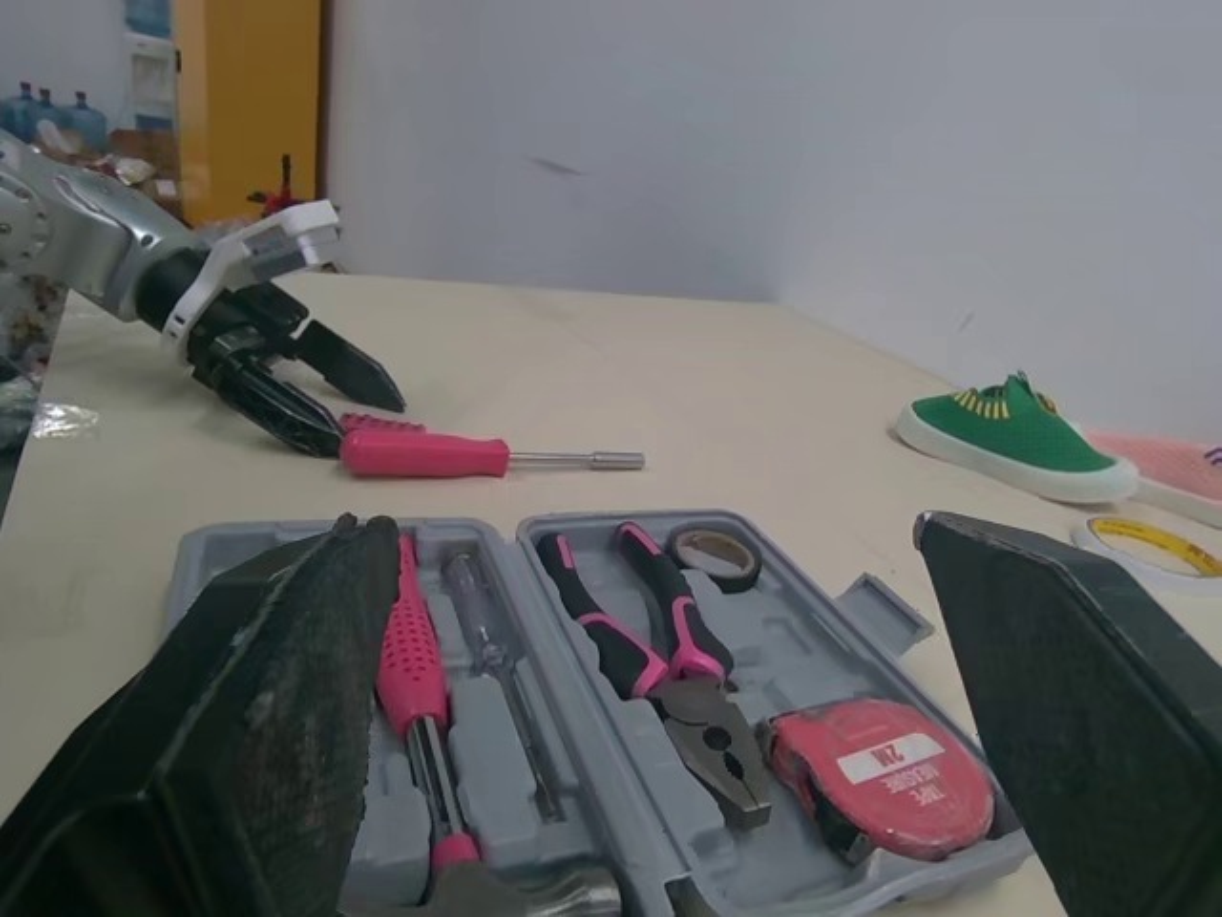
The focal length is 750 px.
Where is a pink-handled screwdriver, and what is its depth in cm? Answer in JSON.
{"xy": [371, 453], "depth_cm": 37.6}
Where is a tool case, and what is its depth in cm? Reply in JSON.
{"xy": [808, 648], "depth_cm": 30.0}
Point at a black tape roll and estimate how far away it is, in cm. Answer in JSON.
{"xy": [711, 549], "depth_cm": 35.6}
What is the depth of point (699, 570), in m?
0.331
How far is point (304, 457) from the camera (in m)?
0.389
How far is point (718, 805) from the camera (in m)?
0.220
